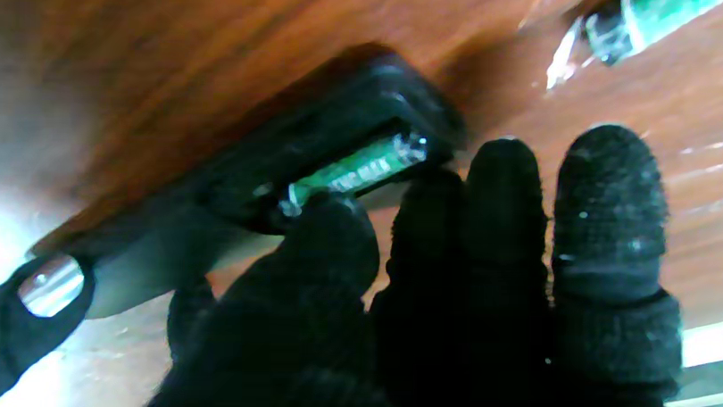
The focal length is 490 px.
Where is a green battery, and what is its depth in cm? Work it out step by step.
Position in the image: (381, 160)
Endpoints: (281, 209), (424, 138)
Apparent span = √((424 − 281)² + (209 − 138)²) = 160 px
True span ≈ 4.0 cm
Distance from the camera = focal length × true span ÷ apparent span = 490 × 4.0 ÷ 160 = 12.2 cm
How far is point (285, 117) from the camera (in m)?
0.11
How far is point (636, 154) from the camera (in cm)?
9.1
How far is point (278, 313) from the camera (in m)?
0.08
